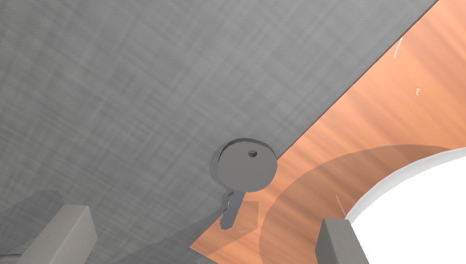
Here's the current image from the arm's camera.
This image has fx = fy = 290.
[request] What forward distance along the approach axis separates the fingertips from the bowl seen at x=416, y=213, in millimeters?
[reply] 29 mm
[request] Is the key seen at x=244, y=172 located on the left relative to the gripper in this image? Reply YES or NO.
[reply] NO
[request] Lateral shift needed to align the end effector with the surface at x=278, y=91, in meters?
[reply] right 0.029 m
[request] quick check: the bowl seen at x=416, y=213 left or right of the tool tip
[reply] right
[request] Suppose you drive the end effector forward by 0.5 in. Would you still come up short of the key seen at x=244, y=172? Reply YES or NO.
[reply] YES
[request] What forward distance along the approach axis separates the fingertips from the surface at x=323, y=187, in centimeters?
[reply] 3.3 cm
